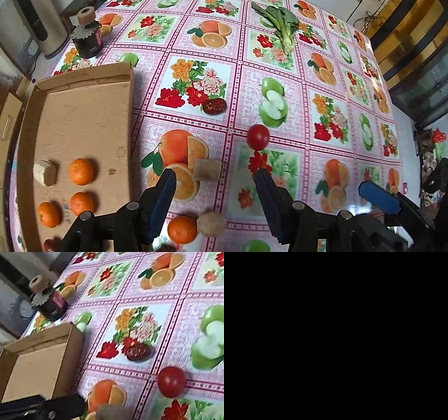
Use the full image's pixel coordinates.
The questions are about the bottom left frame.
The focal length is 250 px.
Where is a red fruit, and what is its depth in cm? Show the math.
Position in the image: (171, 381)
Opposite edges: (171, 366), (171, 398)
Span in the image = 398 - 366 = 32 px
Physical span ≈ 3.2 cm
Distance from the camera = focal length × physical span / span in the image = 250 × 3.2 / 32 = 25.0 cm
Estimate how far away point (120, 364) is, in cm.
32.7
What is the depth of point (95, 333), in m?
0.391
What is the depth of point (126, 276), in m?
0.428
